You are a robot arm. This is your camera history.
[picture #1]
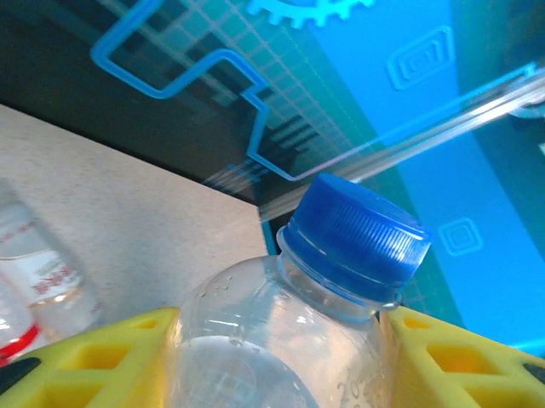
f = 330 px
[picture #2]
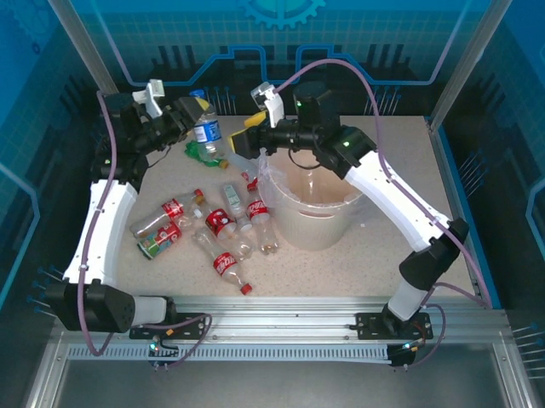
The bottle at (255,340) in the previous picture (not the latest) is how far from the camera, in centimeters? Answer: 7.1 cm or so.
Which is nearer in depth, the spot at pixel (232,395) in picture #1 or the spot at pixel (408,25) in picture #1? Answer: The closer one is the spot at pixel (232,395) in picture #1.
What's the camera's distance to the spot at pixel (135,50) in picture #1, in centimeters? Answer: It's roughly 44.9 cm from the lens.
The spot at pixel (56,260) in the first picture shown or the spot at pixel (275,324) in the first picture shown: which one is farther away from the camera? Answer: The spot at pixel (56,260) in the first picture shown is the more distant one.
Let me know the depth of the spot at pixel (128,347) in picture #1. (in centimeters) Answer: Maybe 6.9 cm.
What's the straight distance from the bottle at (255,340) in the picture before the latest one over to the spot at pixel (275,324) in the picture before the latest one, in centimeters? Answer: I'd say 0.5 cm.
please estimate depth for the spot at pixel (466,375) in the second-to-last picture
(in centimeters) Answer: Depth: 6.0 cm.
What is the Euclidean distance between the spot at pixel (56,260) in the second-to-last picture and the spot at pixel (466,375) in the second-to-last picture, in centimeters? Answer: They're about 43.0 cm apart.
